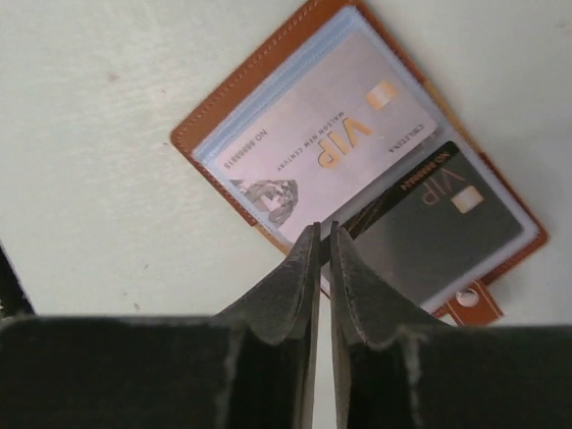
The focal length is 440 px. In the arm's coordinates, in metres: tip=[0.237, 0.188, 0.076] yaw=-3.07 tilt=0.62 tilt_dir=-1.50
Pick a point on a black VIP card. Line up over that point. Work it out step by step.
Black VIP card: pixel (437, 224)
Where the gripper would land: (325, 191)
Error right in the image ~ 0.051 m
Error up in the image ~ -0.015 m
Image right, in the arm's axes = (cos(yaw), sin(yaw)) = (cos(-3.07), sin(-3.07)) = (-0.997, -0.072)
Image up, in the arm's axes = (-sin(yaw), cos(yaw)) = (0.072, -0.997)
Move = error right * image right + error up * image up = 0.051 * (-0.997, -0.072) + (-0.015) * (0.072, -0.997) = (-0.052, 0.011) m
Target = tip + move = (0.237, 0.188) + (-0.052, 0.011) = (0.185, 0.199) m
Distance to move = sqrt((-0.052)**2 + 0.011**2) = 0.053 m
Lined up before the move (within 0.02 m)? 0.053 >= 0.02, so no
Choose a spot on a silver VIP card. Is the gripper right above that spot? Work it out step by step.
Silver VIP card: pixel (345, 120)
Where the gripper would land: (325, 191)
Error right in the image ~ 0.009 m
Error up in the image ~ 0.031 m
Image right, in the arm's axes = (cos(yaw), sin(yaw)) = (cos(-3.07), sin(-3.07)) = (-0.997, -0.072)
Image up, in the arm's axes = (-sin(yaw), cos(yaw)) = (0.072, -0.997)
Move = error right * image right + error up * image up = 0.009 * (-0.997, -0.072) + 0.031 * (0.072, -0.997) = (-0.007, -0.032) m
Target = tip + move = (0.237, 0.188) + (-0.007, -0.032) = (0.230, 0.156) m
Distance to move = sqrt((-0.007)**2 + (-0.032)**2) = 0.033 m
Lined up (within 0.02 m)? 0.033 >= 0.02, so no
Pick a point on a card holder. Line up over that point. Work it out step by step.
Card holder: pixel (332, 37)
Where the gripper would land: (325, 191)
Error right in the image ~ 0.004 m
Error up in the image ~ 0.066 m
Image right, in the arm's axes = (cos(yaw), sin(yaw)) = (cos(-3.07), sin(-3.07)) = (-0.997, -0.072)
Image up, in the arm's axes = (-sin(yaw), cos(yaw)) = (0.072, -0.997)
Move = error right * image right + error up * image up = 0.004 * (-0.997, -0.072) + 0.066 * (0.072, -0.997) = (0.001, -0.066) m
Target = tip + move = (0.237, 0.188) + (0.001, -0.066) = (0.238, 0.122) m
Distance to move = sqrt(0.001**2 + (-0.066)**2) = 0.066 m
Lined up before the move (within 0.02 m)? 0.066 >= 0.02, so no
